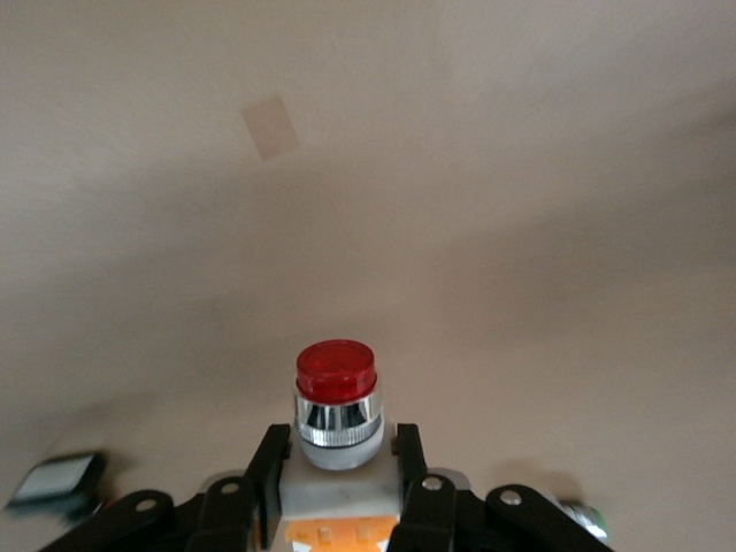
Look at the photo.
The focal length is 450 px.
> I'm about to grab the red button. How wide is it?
roughly 0.023 metres
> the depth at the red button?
roughly 0.131 metres
